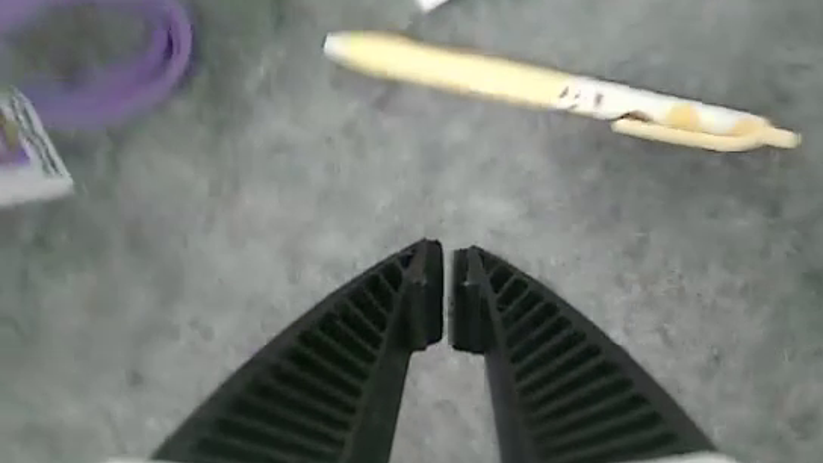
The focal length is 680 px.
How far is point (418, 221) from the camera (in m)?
0.213
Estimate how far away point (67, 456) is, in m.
0.200
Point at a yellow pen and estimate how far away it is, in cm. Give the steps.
Pixel: (545, 88)
Endpoints: (324, 43), (795, 147)
Apparent span = √((795 - 324)² + (147 - 43)²) = 482 px
True span ≈ 15.8 cm
Depth = focal length × true span / apparent span = 680 × 15.8 / 482 = 22.3 cm
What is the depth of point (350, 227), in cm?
21.0
